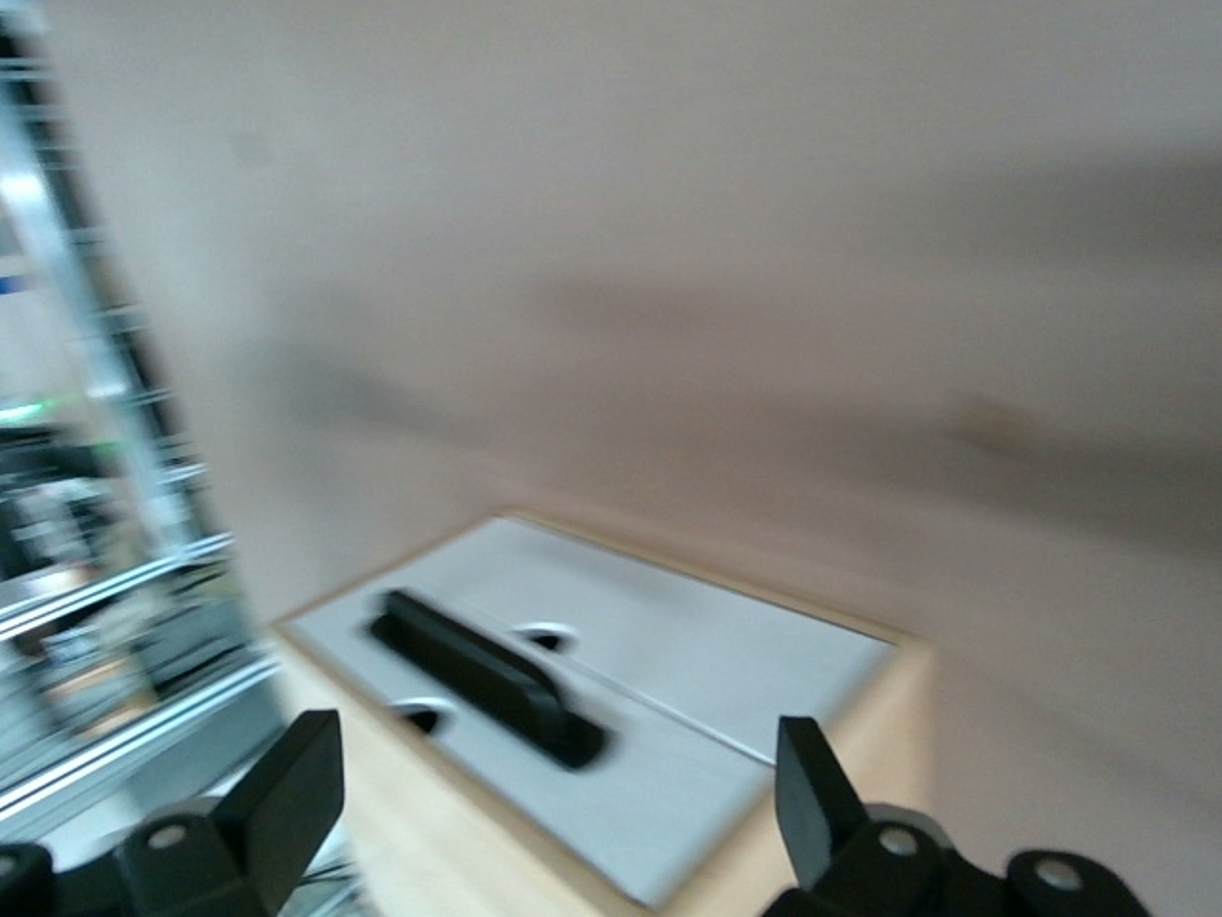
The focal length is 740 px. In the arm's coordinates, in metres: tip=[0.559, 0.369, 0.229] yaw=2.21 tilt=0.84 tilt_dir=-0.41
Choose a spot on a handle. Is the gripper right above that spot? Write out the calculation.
Handle: at (499, 679)
Spot straight below the gripper: (961, 408)
Error right in the picture ~ -0.130 m
Error up in the picture ~ -0.126 m
Picture right, in the arm's axes = (cos(yaw), sin(yaw)) = (cos(2.21), sin(2.21)) = (-0.597, 0.803)
Picture up, in the arm's axes = (-sin(yaw), cos(yaw)) = (-0.803, -0.597)
Move = error right * picture right + error up * picture up = -0.130 * (-0.597, 0.803) + (-0.126) * (-0.803, -0.597) = (0.179, -0.029) m
New position = tip + move = (0.559, 0.369) + (0.179, -0.029) = (0.738, 0.340) m
Distance to move = sqrt(0.179**2 + (-0.029)**2) = 0.181 m
Lined up (within 0.02 m)? 0.181 >= 0.02, so no
